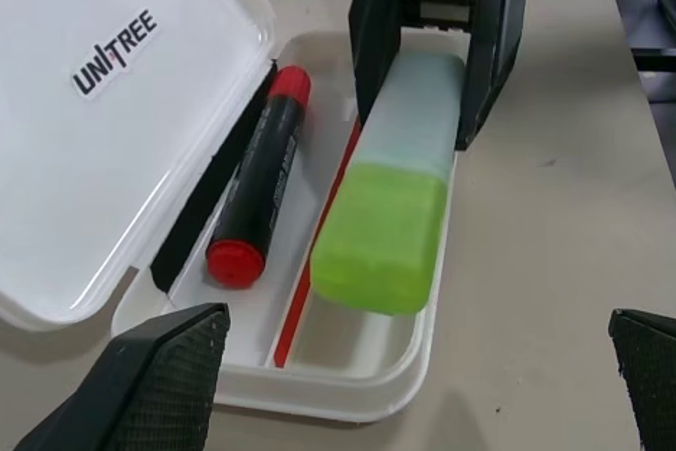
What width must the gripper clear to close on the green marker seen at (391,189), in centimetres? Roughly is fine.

3 centimetres.

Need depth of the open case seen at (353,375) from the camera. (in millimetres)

164 millimetres.

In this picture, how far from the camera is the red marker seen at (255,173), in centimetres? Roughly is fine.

20 centimetres.

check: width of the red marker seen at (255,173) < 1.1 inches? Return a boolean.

True

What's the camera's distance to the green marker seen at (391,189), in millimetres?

140 millimetres.

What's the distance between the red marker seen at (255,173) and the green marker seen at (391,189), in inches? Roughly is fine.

3 inches.

